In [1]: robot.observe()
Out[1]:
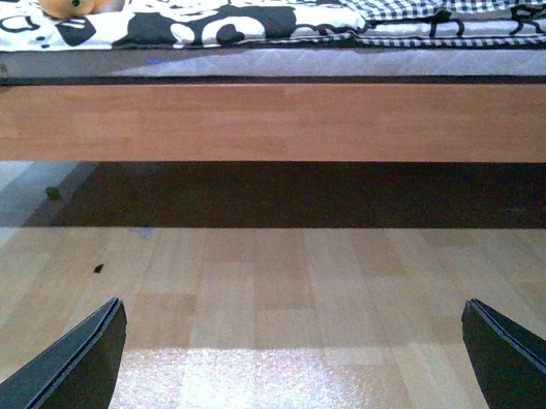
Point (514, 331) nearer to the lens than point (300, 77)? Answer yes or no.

yes

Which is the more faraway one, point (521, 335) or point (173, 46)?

point (173, 46)

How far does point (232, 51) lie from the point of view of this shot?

81.4 centimetres

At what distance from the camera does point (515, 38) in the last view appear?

84.5 centimetres

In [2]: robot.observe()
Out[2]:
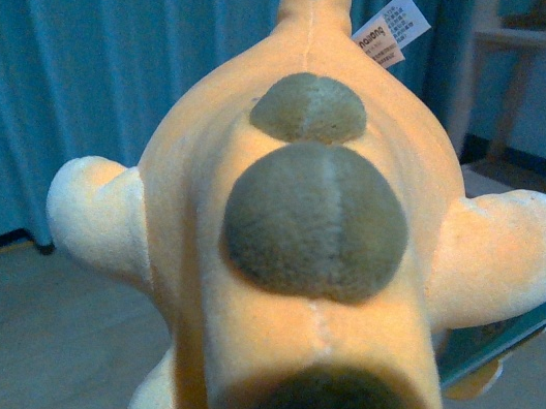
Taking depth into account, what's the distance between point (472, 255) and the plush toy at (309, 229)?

7.8 centimetres

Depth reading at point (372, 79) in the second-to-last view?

84.5 centimetres

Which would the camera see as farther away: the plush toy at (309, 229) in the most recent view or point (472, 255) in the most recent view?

point (472, 255) in the most recent view

